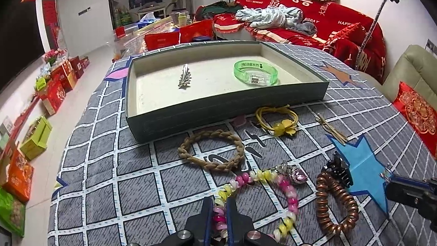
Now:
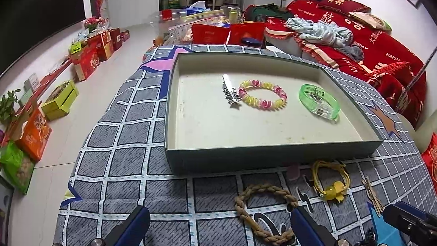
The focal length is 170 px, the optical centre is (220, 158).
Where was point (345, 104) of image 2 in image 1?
[289, 65]
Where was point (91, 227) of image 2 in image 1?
[77, 203]
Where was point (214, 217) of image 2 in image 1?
[174, 165]
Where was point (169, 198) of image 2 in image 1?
[136, 159]
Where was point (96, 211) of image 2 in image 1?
[80, 189]
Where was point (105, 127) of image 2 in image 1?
[81, 128]
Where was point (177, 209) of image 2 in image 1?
[143, 165]
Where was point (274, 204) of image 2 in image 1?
[225, 145]
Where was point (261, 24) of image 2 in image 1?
[208, 21]
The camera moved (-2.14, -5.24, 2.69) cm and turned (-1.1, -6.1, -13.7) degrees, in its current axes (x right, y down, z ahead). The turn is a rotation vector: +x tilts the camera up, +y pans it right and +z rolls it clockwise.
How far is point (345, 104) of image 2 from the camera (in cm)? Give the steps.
Same point in image 1: (289, 65)
Lens distortion: too large to triangulate
Depth by eye ≈ 23.5 cm
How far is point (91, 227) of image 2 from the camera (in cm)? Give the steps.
Same point in image 1: (77, 203)
Lens distortion: too large to triangulate
Depth by eye ≈ 11.1 cm
